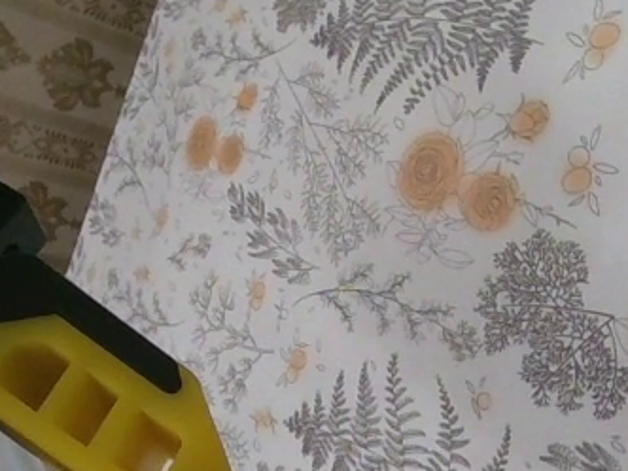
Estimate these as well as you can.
(1) From the camera, how far is the surface at 103,218 in cm? Tell me briefly.
Solution: 63.5 centimetres or so.
(2) I need to know which of the surface at 17,277 and the surface at 288,451 is farther from the camera. Tell me briefly.
Solution: The surface at 288,451 is farther.
(3) is the surface at 6,87 closer than 39 centimetres to the camera
Solution: no
(4) Given 60 centimetres, is the surface at 596,53 nearer the camera than that?
Solution: yes
